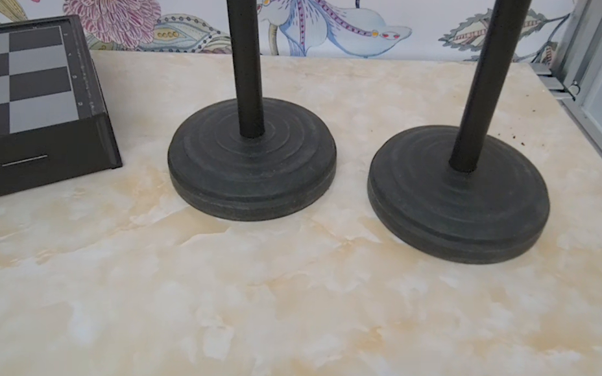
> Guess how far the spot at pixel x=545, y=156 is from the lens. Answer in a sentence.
That's 0.32 meters.
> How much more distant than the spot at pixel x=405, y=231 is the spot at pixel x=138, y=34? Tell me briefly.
About 0.20 meters further away.
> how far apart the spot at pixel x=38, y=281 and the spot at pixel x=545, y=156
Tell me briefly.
About 0.34 meters apart.
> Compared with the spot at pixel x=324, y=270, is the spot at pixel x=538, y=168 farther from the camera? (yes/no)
yes
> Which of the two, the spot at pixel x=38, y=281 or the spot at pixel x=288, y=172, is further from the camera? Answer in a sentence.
It would be the spot at pixel x=288, y=172.
